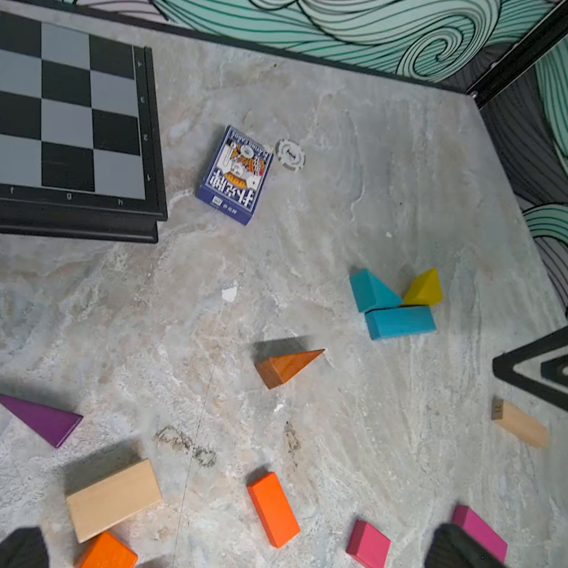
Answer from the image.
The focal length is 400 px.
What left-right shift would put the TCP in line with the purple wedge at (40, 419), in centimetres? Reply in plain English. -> Something like 13.0 cm to the left.
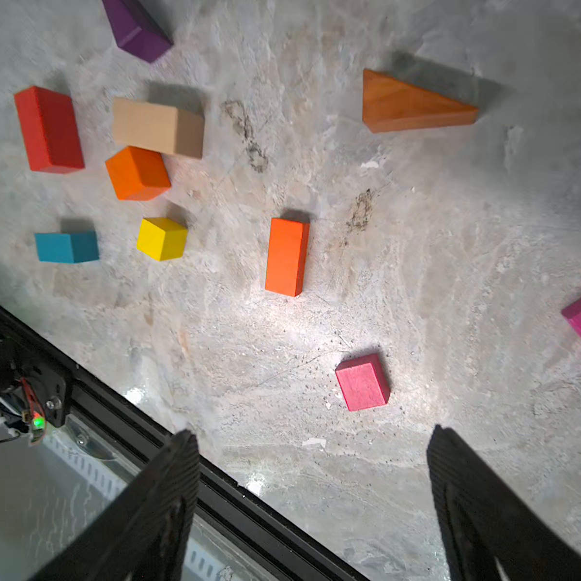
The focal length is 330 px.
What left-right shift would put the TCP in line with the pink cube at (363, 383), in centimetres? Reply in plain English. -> Something like 3.7 cm to the right.
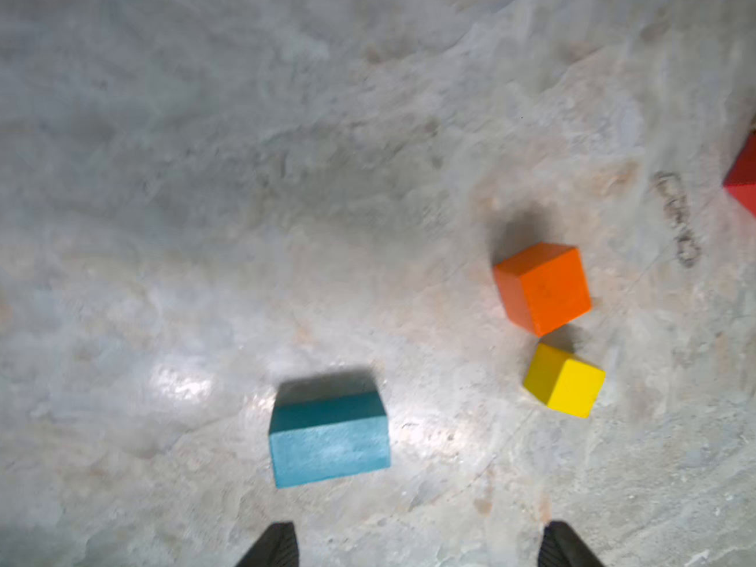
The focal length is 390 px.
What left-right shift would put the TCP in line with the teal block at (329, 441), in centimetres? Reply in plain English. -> Something like 3.7 cm to the left.
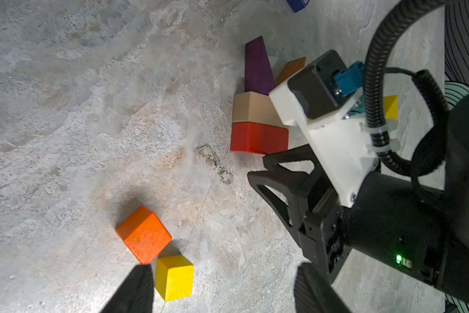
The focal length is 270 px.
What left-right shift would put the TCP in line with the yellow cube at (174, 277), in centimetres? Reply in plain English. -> Something like 4.0 cm to the left.
